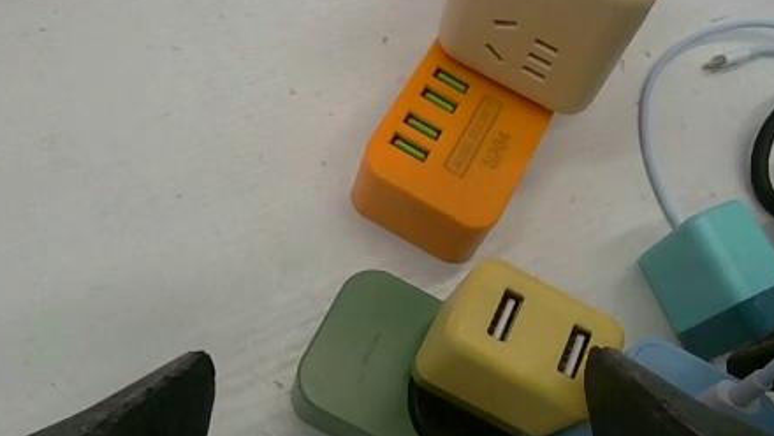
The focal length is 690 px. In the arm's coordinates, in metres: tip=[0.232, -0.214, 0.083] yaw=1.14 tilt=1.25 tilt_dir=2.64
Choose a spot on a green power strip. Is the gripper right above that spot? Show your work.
Green power strip: pixel (350, 382)
Where the gripper would land: (374, 400)
Error right in the image: about -0.007 m
Error up in the image: about 0.005 m
Image right, in the arm's axes = (cos(yaw), sin(yaw)) = (cos(1.14), sin(1.14)) = (0.418, 0.909)
Image up, in the arm's axes = (-sin(yaw), cos(yaw)) = (-0.909, 0.418)
Move = error right * image right + error up * image up = -0.007 * (0.418, 0.909) + 0.005 * (-0.909, 0.418) = (-0.007, -0.004) m
New position = tip + move = (0.232, -0.214) + (-0.007, -0.004) = (0.225, -0.218) m
Distance to move = sqrt((-0.007)^2 + (-0.004)^2) = 0.008 m
Lined up (within 0.02 m)? 0.008 < 0.02, so yes
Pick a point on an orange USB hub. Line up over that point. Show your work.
Orange USB hub: pixel (449, 153)
Where the gripper would land: (374, 400)
Error right in the image: about 0.021 m
Error up in the image: about 0.079 m
Image right, in the arm's axes = (cos(yaw), sin(yaw)) = (cos(1.14), sin(1.14)) = (0.418, 0.909)
Image up, in the arm's axes = (-sin(yaw), cos(yaw)) = (-0.909, 0.418)
Move = error right * image right + error up * image up = 0.021 * (0.418, 0.909) + 0.079 * (-0.909, 0.418) = (-0.063, 0.052) m
New position = tip + move = (0.232, -0.214) + (-0.063, 0.052) = (0.169, -0.162) m
Distance to move = sqrt((-0.063)^2 + 0.052^2) = 0.082 m
Lined up to begin with (within 0.02 m)? 0.082 >= 0.02, so no
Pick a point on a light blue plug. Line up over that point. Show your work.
Light blue plug: pixel (727, 290)
Where the gripper would land: (374, 400)
Error right in the image: about 0.111 m
Error up in the image: about 0.037 m
Image right, in the arm's axes = (cos(yaw), sin(yaw)) = (cos(1.14), sin(1.14)) = (0.418, 0.909)
Image up, in the arm's axes = (-sin(yaw), cos(yaw)) = (-0.909, 0.418)
Move = error right * image right + error up * image up = 0.111 * (0.418, 0.909) + 0.037 * (-0.909, 0.418) = (0.013, 0.116) m
New position = tip + move = (0.232, -0.214) + (0.013, 0.116) = (0.245, -0.098) m
Distance to move = sqrt(0.013^2 + 0.116^2) = 0.117 m
Lined up to begin with (within 0.02 m)? 0.117 >= 0.02, so no
